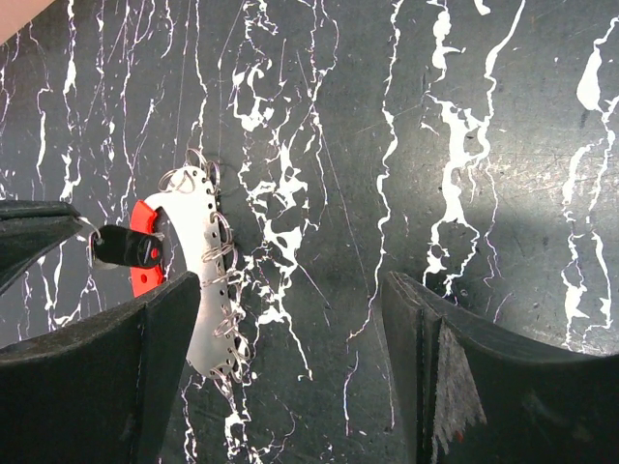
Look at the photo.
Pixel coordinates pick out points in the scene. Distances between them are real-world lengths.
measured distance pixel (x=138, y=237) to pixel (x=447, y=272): 7.3 inches.
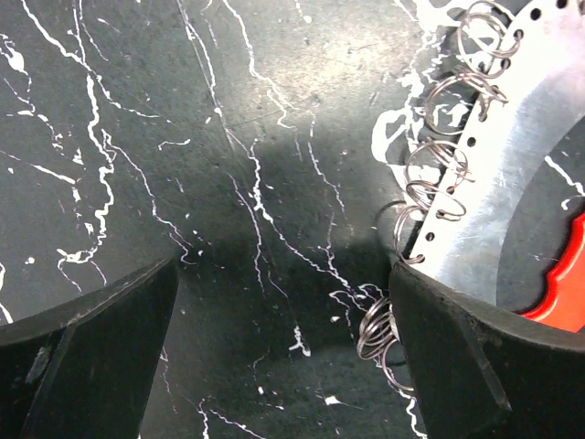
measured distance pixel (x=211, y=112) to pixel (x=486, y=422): 5.1 inches.
